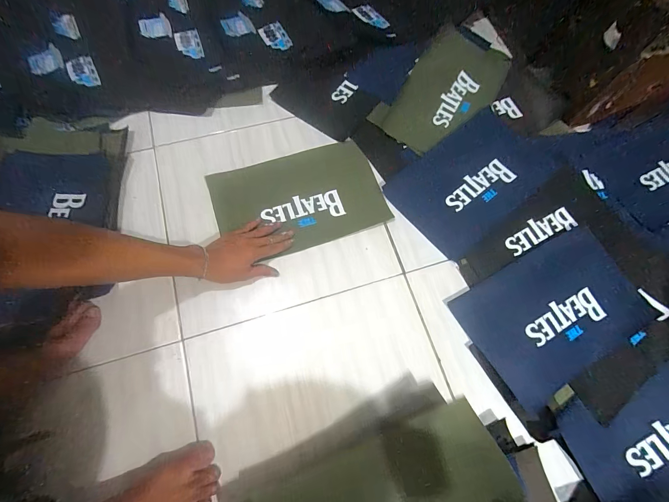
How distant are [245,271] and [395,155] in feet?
1.27

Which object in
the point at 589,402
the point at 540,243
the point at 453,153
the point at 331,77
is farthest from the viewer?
the point at 331,77

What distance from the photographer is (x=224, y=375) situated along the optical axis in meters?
0.53

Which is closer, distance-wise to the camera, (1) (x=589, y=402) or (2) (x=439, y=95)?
(1) (x=589, y=402)

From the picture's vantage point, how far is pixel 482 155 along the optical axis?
2.155 ft

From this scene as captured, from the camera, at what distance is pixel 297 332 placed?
0.55 m

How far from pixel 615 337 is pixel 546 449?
0.24 m

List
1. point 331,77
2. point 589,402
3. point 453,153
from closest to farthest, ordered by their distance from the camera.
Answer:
point 589,402 < point 453,153 < point 331,77

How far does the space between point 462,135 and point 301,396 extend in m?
0.62

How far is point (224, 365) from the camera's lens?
52.9 centimetres

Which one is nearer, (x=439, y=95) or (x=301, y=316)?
(x=301, y=316)

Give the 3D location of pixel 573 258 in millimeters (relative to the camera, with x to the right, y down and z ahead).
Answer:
(454, 14, 584)

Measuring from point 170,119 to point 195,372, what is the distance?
1.774 ft

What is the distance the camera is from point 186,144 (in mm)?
667

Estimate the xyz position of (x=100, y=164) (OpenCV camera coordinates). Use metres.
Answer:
(-0.488, -0.181, 0.641)

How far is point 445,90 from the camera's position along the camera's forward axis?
70.3 centimetres

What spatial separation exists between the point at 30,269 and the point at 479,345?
63.2 centimetres

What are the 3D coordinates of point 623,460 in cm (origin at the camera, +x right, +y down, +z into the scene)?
(45.1, 32.8, 48.1)

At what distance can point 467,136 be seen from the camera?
0.68m

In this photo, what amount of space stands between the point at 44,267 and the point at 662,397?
907 mm

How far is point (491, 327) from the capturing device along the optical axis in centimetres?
53.7

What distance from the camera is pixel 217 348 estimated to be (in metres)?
0.53

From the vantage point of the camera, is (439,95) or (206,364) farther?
(439,95)
